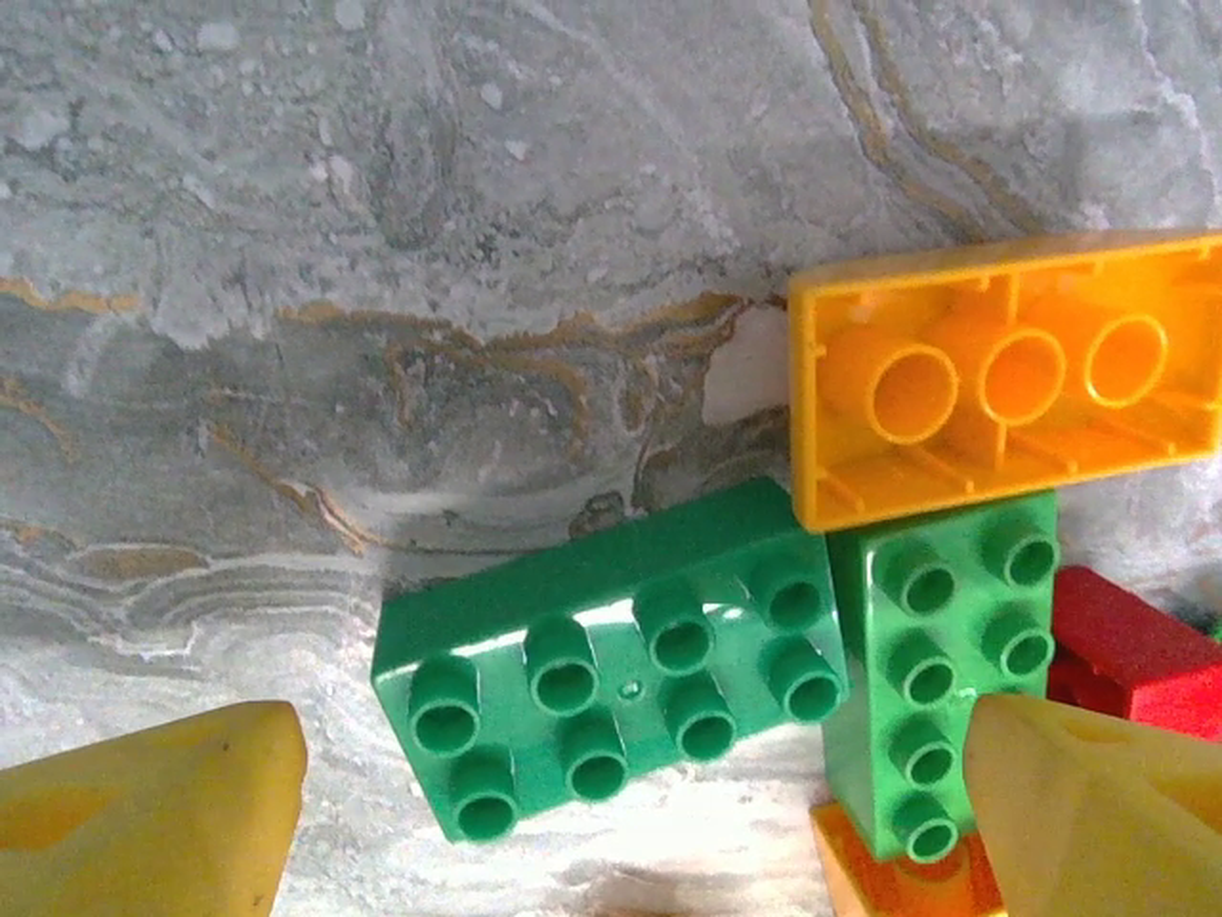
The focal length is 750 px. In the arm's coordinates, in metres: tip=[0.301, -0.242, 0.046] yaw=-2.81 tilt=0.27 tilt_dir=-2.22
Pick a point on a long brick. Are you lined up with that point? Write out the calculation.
Long brick: pixel (621, 679)
Where the gripper would land: (612, 688)
Offset right in the picture: about 0.001 m
Offset up in the picture: about 0.001 m
Picture right, in the arm's axes = (cos(yaw), sin(yaw)) = (cos(-2.81), sin(-2.81)) = (-0.946, -0.326)
Picture up, in the arm's axes = (-sin(yaw), cos(yaw)) = (0.326, -0.946)
Move = offset right * picture right + offset up * picture up = 0.001 * (-0.946, -0.326) + 0.001 * (0.326, -0.946) = (-0.001, -0.001) m
Goal = tip + move = (0.301, -0.242) + (-0.001, -0.001) = (0.300, -0.243) m
Length of the move = sqrt((-0.001)^2 + (-0.001)^2) = 0.001 m
Lined up (within 0.02 m)? 0.001 < 0.02, so yes
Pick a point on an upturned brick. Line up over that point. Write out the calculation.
Upturned brick: pixel (1012, 373)
Where the gripper would land: (612, 688)
Offset right in the picture: about 0.055 m
Offset up in the picture: about 0.041 m
Picture right, in the arm's axes = (cos(yaw), sin(yaw)) = (cos(-2.81), sin(-2.81)) = (-0.946, -0.326)
Picture up, in the arm's axes = (-sin(yaw), cos(yaw)) = (0.326, -0.946)
Move = offset right * picture right + offset up * picture up = 0.055 * (-0.946, -0.326) + 0.041 * (0.326, -0.946) = (-0.039, -0.057) m
Goal = tip + move = (0.301, -0.242) + (-0.039, -0.057) = (0.262, -0.299) m
Length of the move = sqrt((-0.039)^2 + (-0.057)^2) = 0.069 m
Lined up before moving (within 0.02 m)? 0.069 >= 0.02, so no
